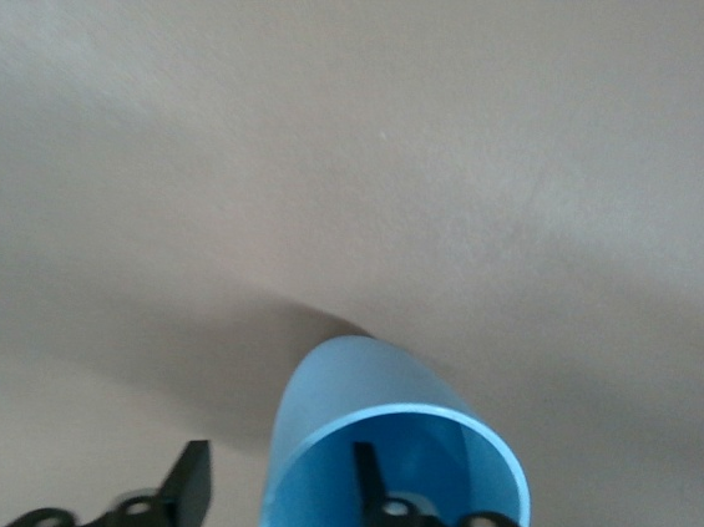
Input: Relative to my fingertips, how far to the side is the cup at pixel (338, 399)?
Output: Just about 0.7 in right.
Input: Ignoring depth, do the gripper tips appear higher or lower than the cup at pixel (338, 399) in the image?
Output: In the image, the gripper tips appear lower than the cup at pixel (338, 399).
